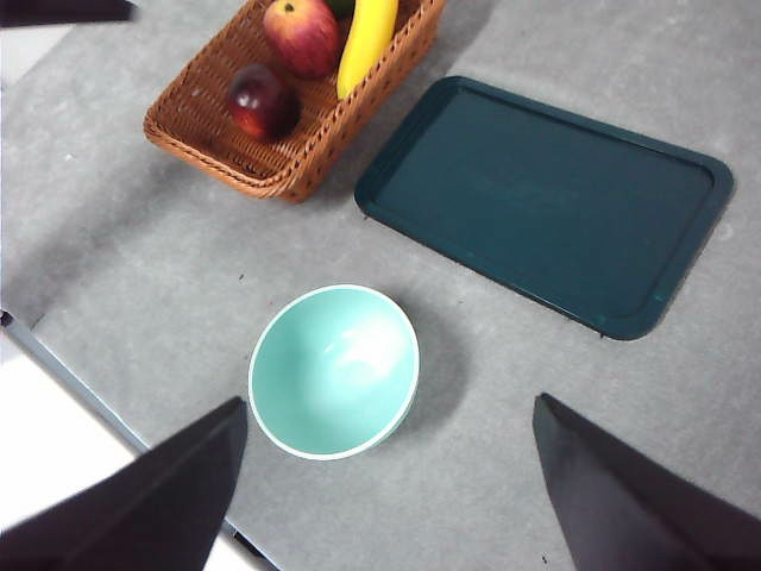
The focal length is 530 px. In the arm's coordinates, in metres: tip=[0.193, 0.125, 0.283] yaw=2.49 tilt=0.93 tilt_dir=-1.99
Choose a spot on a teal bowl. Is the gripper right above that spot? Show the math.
Teal bowl: pixel (334, 372)
Going straight down, the gripper lands at: (504, 529)
Gap right in the picture ~ -0.117 m
Gap up in the picture ~ 0.108 m
Picture right, in the arm's axes = (cos(yaw), sin(yaw)) = (cos(2.49), sin(2.49)) = (-0.795, 0.606)
Picture up, in the arm's axes = (-sin(yaw), cos(yaw)) = (-0.606, -0.795)
Move = gap right * picture right + gap up * picture up = -0.117 * (-0.795, 0.606) + 0.108 * (-0.606, -0.795) = (0.028, -0.157) m
Goal = tip + move = (0.193, 0.125) + (0.028, -0.157) = (0.221, -0.032) m
Length of the move = sqrt(0.028**2 + (-0.157)**2) = 0.159 m
Lined up (within 0.02 m)? 0.159 >= 0.02, so no
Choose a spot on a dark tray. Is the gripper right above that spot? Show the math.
Dark tray: pixel (547, 196)
Going straight down, the gripper lands at: (504, 529)
Gap right in the picture ~ 0.057 m
Gap up in the picture ~ 0.241 m
Picture right, in the arm's axes = (cos(yaw), sin(yaw)) = (cos(2.49), sin(2.49)) = (-0.795, 0.606)
Picture up, in the arm's axes = (-sin(yaw), cos(yaw)) = (-0.606, -0.795)
Move = gap right * picture right + gap up * picture up = 0.057 * (-0.795, 0.606) + 0.241 * (-0.606, -0.795) = (-0.191, -0.157) m
Goal = tip + move = (0.193, 0.125) + (-0.191, -0.157) = (0.002, -0.032) m
Length of the move = sqrt((-0.191)**2 + (-0.157)**2) = 0.247 m
Lined up (within 0.02 m)? 0.247 >= 0.02, so no
